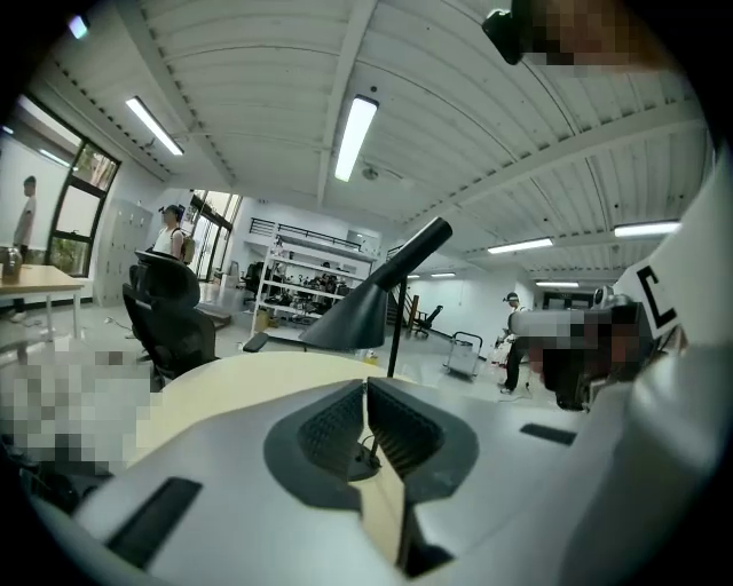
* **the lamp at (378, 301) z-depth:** 0.30 m
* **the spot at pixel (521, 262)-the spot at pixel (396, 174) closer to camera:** The spot at pixel (396, 174)
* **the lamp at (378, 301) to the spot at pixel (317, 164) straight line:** 2.91 m
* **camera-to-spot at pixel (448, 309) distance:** 5.43 m
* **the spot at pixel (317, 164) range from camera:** 2.25 m
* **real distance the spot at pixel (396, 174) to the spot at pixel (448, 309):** 4.64 m
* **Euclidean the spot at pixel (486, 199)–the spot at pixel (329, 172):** 2.53 m
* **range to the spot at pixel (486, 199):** 2.19 m
